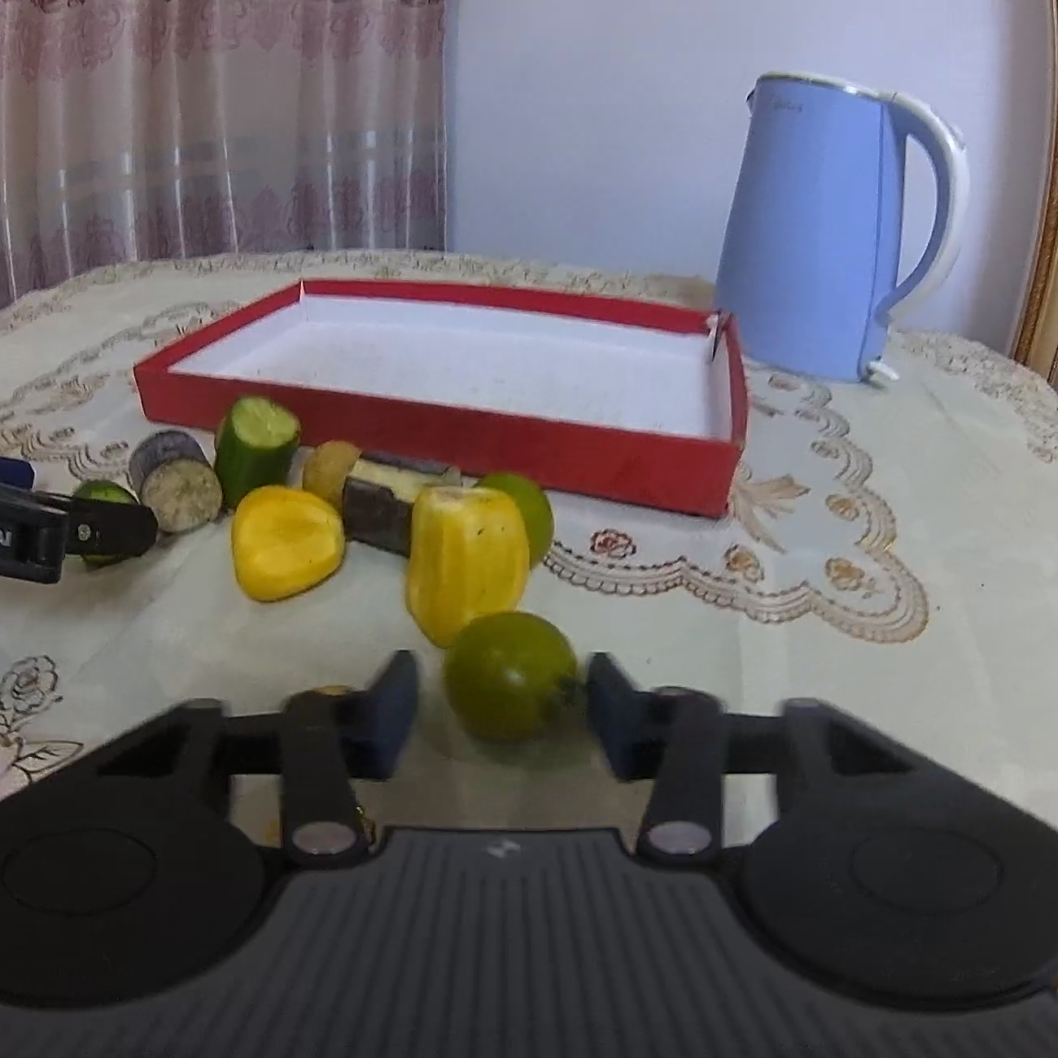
Suppose the blue electric kettle gets packed so it sits right over the round green fruit at column 513, row 684. In the photo, does the blue electric kettle move right or left?
left
A cursor meant for the round green fruit at column 513, row 684 was placed on the blue electric kettle by mistake. Which direction, as seen in this photo, corrects it: left or right?
left
If you slide a card upward over the picture from the bottom, which of the round green fruit at column 513, row 684 or the blue electric kettle disappears later?
the blue electric kettle
Pulled directly away from the camera, would the round green fruit at column 513, row 684 lead the way ahead of the blue electric kettle?
no
